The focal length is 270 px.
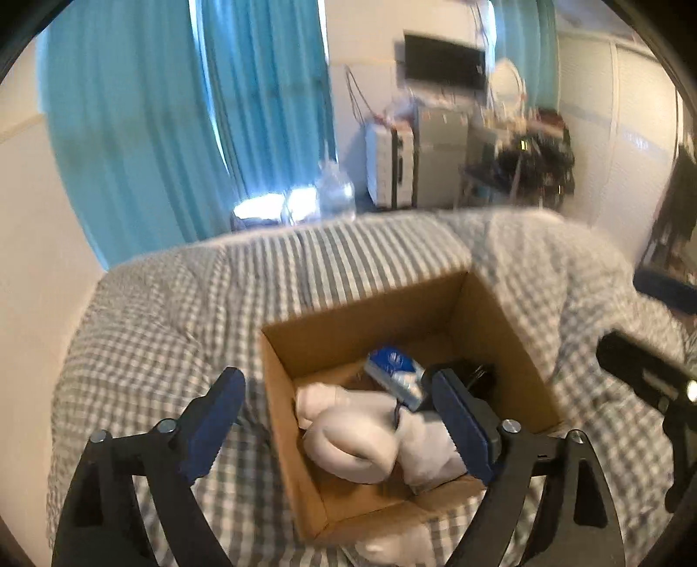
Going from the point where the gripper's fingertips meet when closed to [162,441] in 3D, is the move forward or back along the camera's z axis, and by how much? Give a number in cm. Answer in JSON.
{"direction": "back", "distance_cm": 7.1}

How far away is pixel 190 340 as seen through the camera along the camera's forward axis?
1.128 ft

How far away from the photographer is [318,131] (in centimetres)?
186.3

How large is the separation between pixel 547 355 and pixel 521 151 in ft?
4.237

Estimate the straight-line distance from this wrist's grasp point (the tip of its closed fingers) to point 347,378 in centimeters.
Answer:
18.0

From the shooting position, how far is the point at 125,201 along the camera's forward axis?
2.495ft

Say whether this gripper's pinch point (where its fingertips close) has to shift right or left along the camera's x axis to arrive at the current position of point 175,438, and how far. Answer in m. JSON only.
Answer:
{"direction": "left", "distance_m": 0.049}

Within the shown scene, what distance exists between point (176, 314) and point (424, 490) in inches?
16.40

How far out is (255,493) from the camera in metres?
0.194

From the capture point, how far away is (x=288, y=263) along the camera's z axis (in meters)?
0.433

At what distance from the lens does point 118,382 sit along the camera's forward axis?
0.238 metres

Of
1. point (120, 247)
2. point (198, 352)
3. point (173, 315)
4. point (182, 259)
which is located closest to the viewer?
point (198, 352)

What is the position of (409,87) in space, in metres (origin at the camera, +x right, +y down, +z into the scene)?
(0.556, -1.651, 1.562)

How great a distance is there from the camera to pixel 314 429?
0.696ft

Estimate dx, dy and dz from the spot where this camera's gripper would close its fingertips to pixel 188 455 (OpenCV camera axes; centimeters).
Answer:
(-4.2, 1.0, -7.3)

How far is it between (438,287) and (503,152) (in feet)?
5.372

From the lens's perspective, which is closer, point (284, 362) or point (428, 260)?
point (284, 362)

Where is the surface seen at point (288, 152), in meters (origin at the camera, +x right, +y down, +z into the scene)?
(-0.405, -1.199, 1.942)

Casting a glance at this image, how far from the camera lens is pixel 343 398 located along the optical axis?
0.251 meters

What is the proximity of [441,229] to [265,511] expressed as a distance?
0.494m

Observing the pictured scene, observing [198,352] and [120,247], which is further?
[120,247]

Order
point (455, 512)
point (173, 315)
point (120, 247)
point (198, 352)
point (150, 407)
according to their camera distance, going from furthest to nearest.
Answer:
1. point (120, 247)
2. point (173, 315)
3. point (198, 352)
4. point (150, 407)
5. point (455, 512)

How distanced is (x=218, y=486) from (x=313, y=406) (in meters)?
0.128

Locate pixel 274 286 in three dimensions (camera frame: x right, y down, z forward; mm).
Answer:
(-94, -18, 390)

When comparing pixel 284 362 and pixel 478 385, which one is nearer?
pixel 478 385

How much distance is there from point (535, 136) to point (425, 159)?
0.855 meters

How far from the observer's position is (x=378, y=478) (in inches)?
7.45
